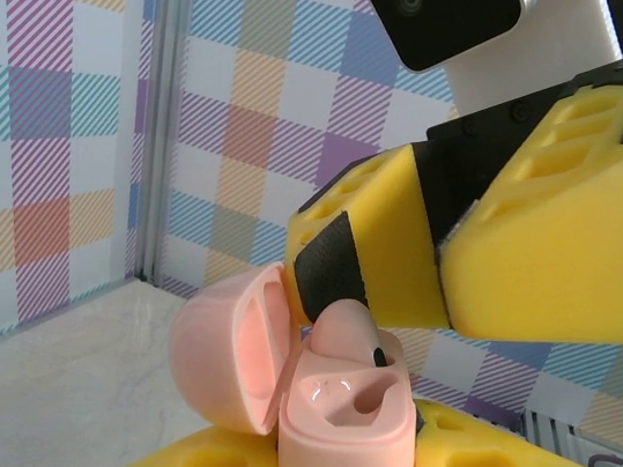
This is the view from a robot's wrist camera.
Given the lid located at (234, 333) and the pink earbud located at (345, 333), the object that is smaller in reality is the pink earbud.
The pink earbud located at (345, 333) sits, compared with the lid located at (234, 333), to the right in the photo.
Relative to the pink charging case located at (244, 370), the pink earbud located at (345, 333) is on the right in the image.
